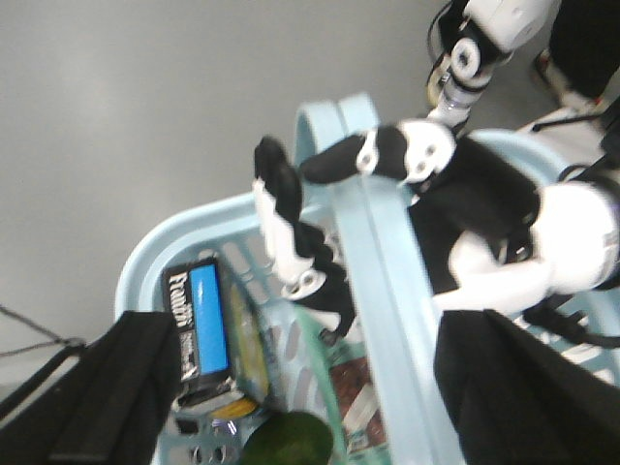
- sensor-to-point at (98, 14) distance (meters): 1.77
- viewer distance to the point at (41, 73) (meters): 1.58
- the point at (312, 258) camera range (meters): 0.24
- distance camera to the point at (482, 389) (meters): 0.09
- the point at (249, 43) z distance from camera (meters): 1.61
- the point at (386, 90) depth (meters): 1.48
